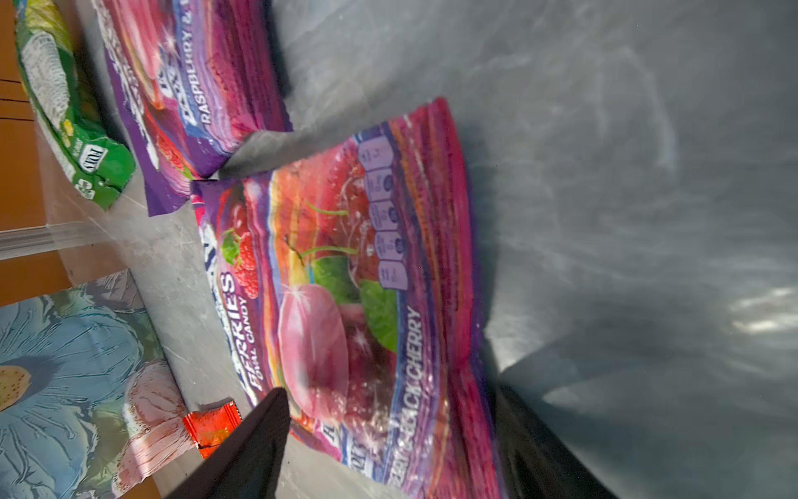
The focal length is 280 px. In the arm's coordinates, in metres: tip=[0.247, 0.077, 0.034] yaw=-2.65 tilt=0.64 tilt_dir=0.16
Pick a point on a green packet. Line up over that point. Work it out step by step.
Green packet: at (95, 160)
Spot straight below the gripper: (386, 402)
Gap right in the image ≈ -0.315 m
Gap up in the image ≈ 0.072 m
Image right, in the arm's axes = (cos(yaw), sin(yaw)) = (cos(-2.65), sin(-2.65)) = (-0.882, -0.472)
Image up, in the arm's axes = (-sin(yaw), cos(yaw)) = (0.472, -0.882)
Move = gap right × image right + gap up × image up = -0.315 × (-0.882, -0.472) + 0.072 × (0.472, -0.882) = (0.312, 0.085) m
Goal = tip + move = (0.247, 0.077) + (0.312, 0.085) = (0.559, 0.162) m
Distance to move = √(0.312² + 0.085²) = 0.323 m
Lined up already (within 0.02 m)? 0.323 ≥ 0.02, so no
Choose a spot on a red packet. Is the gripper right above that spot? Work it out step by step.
Red packet: at (212, 425)
Spot straight below the gripper: (386, 402)
Gap right in the image ≈ -0.197 m
Gap up in the image ≈ -0.139 m
Image right, in the arm's axes = (cos(yaw), sin(yaw)) = (cos(-2.65), sin(-2.65)) = (-0.882, -0.472)
Image up, in the arm's axes = (-sin(yaw), cos(yaw)) = (0.472, -0.882)
Move = gap right × image right + gap up × image up = -0.197 × (-0.882, -0.472) + (-0.139) × (0.472, -0.882) = (0.108, 0.216) m
Goal = tip + move = (0.247, 0.077) + (0.108, 0.216) = (0.355, 0.293) m
Distance to move = √(0.108² + 0.216²) = 0.241 m
Lined up (within 0.02 m)? 0.241 ≥ 0.02, so no
